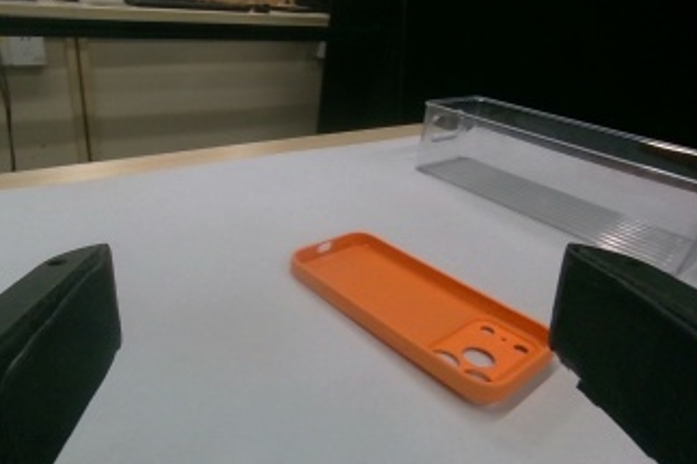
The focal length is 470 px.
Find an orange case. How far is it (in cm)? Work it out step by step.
Pixel: (465, 335)
Edges: (295, 253), (529, 374)
Size in pixels = sqrt((529 - 295)^2 + (374 - 253)^2) = 263 px
Physical size: about 15.4 cm
Depth = focal length * physical size / size in pixels = 470 * 15.4 / 263 = 27.5 cm
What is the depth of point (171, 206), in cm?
38.3
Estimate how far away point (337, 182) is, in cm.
46.1
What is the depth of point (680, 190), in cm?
32.8
